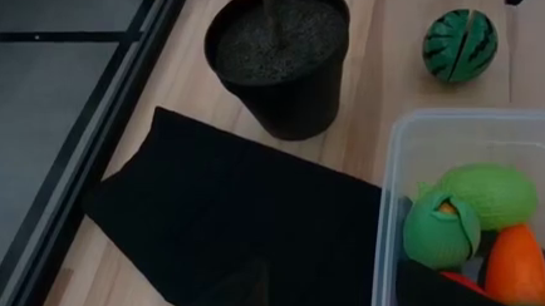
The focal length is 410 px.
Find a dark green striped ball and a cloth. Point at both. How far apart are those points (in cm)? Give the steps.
Dark green striped ball: pixel (461, 43), depth ≈ 35.1 cm
Cloth: pixel (212, 201), depth ≈ 38.3 cm
Difference across the image ≈ 26.1 cm
Depth difference = 38.3 - 35.1 = 3.2 cm
Straight-line distance = √(difference across the image² + depth difference²) = √(26.1² + 3.2²) = 26.3 cm
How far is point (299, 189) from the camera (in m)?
0.37
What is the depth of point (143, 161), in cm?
42.0
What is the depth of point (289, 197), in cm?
36.8
